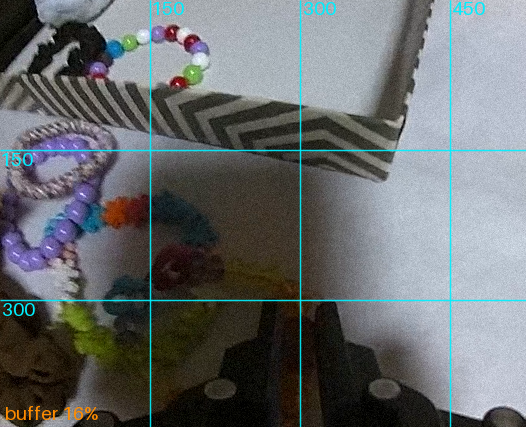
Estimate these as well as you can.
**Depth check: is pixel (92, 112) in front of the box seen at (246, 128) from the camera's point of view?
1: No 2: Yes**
1

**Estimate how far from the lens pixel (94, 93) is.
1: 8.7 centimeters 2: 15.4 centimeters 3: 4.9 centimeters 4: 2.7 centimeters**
2

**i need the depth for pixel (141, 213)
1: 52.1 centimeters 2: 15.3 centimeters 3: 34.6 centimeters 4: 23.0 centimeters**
2

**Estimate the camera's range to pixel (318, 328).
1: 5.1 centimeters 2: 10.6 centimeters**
2

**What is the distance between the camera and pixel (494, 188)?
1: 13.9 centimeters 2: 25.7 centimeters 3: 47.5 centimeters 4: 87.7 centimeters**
1

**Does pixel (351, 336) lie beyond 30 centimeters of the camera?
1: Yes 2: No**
2

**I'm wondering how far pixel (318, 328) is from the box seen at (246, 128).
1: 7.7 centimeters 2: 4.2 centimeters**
1

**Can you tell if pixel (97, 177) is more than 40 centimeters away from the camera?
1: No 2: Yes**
1

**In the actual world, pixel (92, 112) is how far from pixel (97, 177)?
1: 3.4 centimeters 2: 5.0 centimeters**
1

